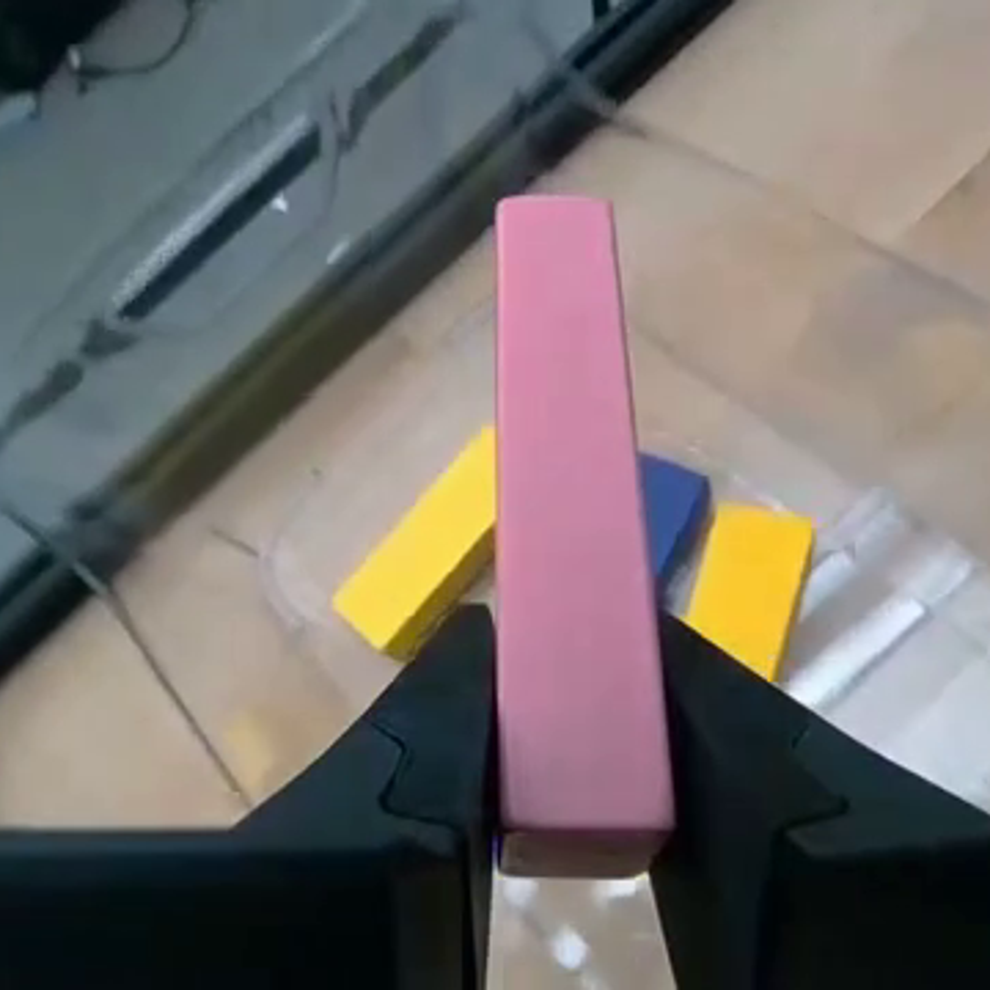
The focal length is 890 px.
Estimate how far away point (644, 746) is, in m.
0.074
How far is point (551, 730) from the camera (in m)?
0.073
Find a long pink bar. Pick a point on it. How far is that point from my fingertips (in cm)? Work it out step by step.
Where the fingertips would meet: at (549, 658), depth ≈ 11.0 cm
Long pink bar: at (573, 510), depth ≈ 8.1 cm
Ahead = object depth - fingertip depth = 8.1 - 11.0 = -2.9 cm
Right of the fingertips ≈ 0.0 cm
Down from the fingertips ≈ -1.8 cm
Distance = sqrt(ahead^2 + right^2 + down^2) = sqrt((-2.9)^2 + 0.0^2 + (-1.8)^2) = 3.4 cm
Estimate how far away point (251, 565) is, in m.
0.296
